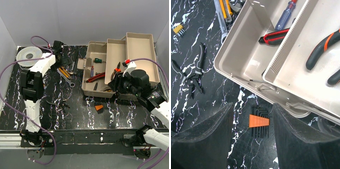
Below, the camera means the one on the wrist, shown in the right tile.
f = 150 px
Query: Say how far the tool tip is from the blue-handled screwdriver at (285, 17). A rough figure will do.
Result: 12 inches
